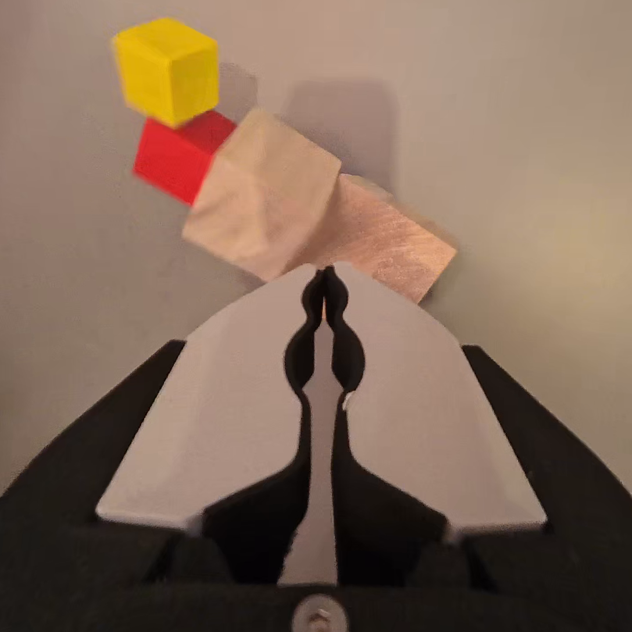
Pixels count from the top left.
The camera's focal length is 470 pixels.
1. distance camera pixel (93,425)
about 78 mm
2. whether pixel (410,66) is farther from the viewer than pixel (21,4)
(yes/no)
no
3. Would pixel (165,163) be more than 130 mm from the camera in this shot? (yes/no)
yes
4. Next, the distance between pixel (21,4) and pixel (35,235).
about 121 mm
